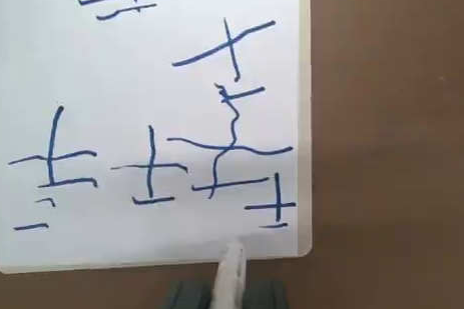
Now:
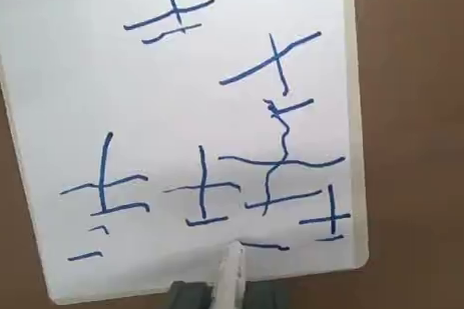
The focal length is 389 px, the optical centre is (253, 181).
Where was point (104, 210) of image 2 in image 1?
[52, 183]
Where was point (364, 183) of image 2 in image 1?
[310, 174]
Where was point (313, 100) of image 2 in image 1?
[264, 88]
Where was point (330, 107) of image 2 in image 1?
[280, 97]
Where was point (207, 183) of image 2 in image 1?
[156, 163]
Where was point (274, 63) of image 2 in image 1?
[227, 48]
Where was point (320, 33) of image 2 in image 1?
[274, 22]
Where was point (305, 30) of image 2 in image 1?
[259, 19]
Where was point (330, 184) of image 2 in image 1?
[276, 172]
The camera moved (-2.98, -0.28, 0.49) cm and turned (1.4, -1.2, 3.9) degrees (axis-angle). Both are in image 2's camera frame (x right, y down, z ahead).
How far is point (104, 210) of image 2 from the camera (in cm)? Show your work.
In image 1: (52, 183)
Lens distortion: small
With the camera's turn undone = (52, 183) rotated by (-1.4, 1.2, -3.9) degrees = (63, 206)
Parallax in x = 63 - 104 = -41 px
Pixels from centre = 63 - 253 = -190 px
Depth = (focal length · move right - pixels from centre · move ahead) / parallax = (389 · (-2.98) - (-190) · 0.49) / (-41) = (-1159.22 - (-93.1)) / (-41) = -1066.12 / (-41) = 26.0 cm
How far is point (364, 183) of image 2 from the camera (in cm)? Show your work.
In image 1: (310, 174)
Lens distortion: small
With the camera's turn undone = (310, 174) rotated by (-1.4, 1.2, -3.9) degrees = (318, 179)
Parallax in x = 318 - 364 = -46 px
Pixels from centre = 318 - 253 = 65 px
Depth = (focal length · move right - pixels from centre · move ahead) / parallax = (389 · (-2.98) - 65 · 0.49) / (-46) = (-1159.22 - 31.85) / (-46) = -1191.07 / (-46) = 25.9 cm
